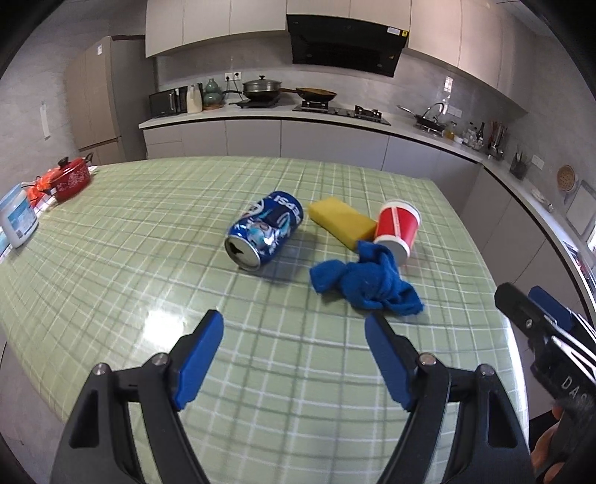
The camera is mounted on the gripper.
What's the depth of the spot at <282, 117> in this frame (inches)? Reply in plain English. From the viewpoint of this photo, the spot at <282, 117> is 55.9 in away.
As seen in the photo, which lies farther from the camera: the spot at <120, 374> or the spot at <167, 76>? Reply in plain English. Of the spot at <120, 374> and the spot at <167, 76>, the one farther from the camera is the spot at <167, 76>.
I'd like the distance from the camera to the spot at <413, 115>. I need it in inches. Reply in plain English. The spot at <413, 115> has a depth from the camera of 61.5 in.
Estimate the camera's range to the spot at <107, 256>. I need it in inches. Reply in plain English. Judging by eye, the spot at <107, 256> is 11.4 in from the camera.
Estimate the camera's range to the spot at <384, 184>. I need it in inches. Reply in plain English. The spot at <384, 184> is at a depth of 19.2 in.
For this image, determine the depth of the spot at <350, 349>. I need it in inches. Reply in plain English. The spot at <350, 349> has a depth from the camera of 8.5 in.
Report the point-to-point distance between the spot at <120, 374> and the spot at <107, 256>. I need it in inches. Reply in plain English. The actual distance between the spot at <120, 374> and the spot at <107, 256> is close to 13.1 in.
